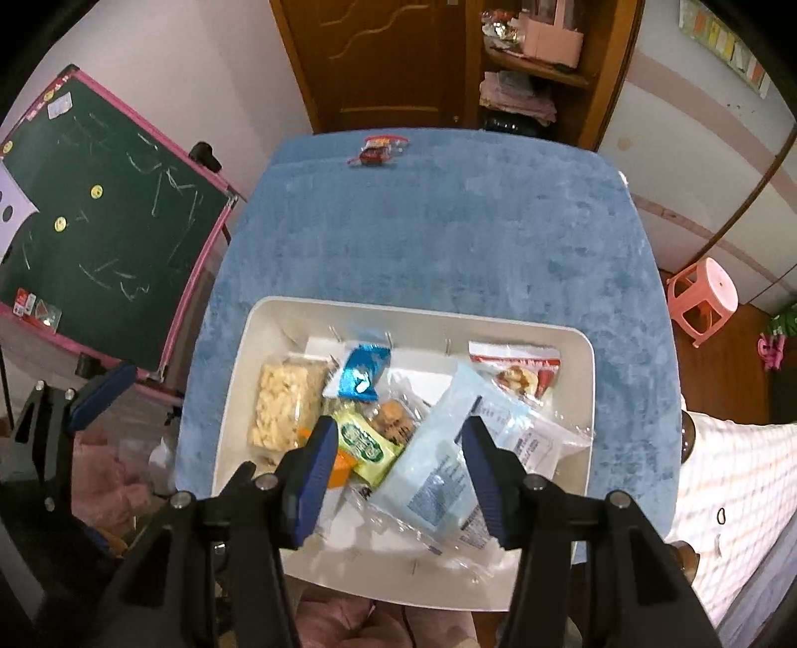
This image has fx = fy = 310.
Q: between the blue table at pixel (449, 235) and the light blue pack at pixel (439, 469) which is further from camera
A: blue table
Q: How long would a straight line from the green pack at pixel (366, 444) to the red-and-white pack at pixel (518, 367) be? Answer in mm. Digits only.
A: 146
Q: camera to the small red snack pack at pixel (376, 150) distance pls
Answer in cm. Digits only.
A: 43
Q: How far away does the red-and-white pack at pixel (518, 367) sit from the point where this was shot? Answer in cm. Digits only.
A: 25
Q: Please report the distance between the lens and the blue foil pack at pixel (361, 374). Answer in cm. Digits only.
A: 29
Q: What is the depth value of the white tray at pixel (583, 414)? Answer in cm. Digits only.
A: 22
